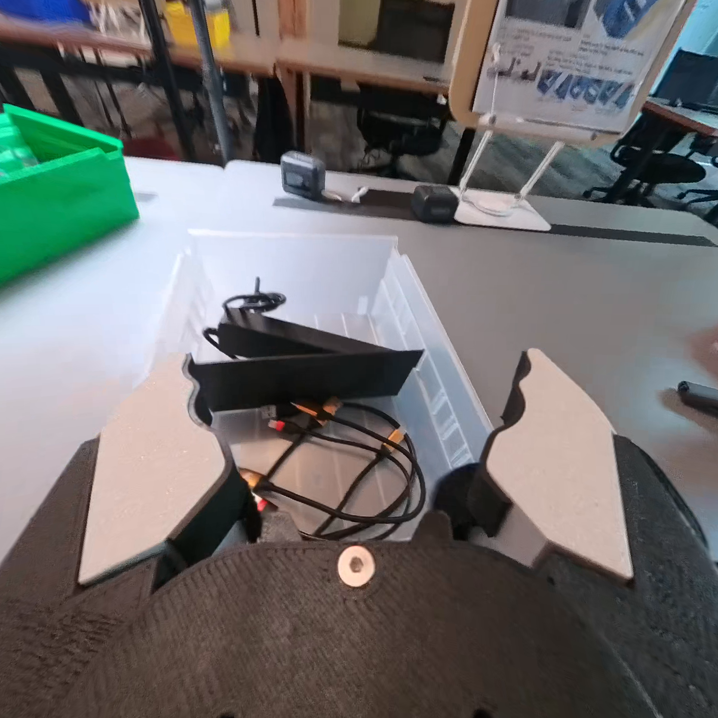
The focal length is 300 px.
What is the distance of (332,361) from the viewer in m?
0.255

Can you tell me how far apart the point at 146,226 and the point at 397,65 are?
6.096 feet

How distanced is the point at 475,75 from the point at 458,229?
22.6 centimetres

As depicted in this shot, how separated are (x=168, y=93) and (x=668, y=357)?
5.550ft

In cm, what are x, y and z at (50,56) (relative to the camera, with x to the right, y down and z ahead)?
(-129.7, -127.2, 126.6)

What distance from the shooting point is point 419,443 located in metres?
0.279

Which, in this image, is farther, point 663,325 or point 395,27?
point 395,27

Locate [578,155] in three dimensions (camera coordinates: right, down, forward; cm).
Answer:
(273.6, -253.5, 375.8)

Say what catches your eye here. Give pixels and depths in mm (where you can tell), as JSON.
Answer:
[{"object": "clear plastic bin", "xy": [435, 388]}, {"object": "black divider", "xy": [303, 378], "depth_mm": 266}, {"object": "stand", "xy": [559, 62], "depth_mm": 474}, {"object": "usb cables", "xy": [373, 478]}, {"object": "green bin", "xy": [66, 205], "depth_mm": 381}, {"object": "coiled black lead", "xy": [254, 301], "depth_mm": 256}]

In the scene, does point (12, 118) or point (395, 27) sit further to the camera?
point (395, 27)

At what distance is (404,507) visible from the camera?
25.3 cm

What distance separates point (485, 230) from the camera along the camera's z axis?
601mm

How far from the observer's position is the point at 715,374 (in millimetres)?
418

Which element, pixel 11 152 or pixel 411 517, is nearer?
pixel 411 517

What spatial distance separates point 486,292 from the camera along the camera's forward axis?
467 mm

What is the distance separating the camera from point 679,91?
7.190 feet

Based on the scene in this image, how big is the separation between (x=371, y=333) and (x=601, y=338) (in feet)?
1.103

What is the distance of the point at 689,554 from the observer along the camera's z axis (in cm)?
5.4
